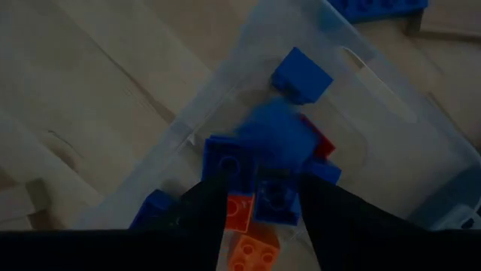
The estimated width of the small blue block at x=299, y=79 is 3.2 cm.
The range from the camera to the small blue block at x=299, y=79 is 15.1 cm.
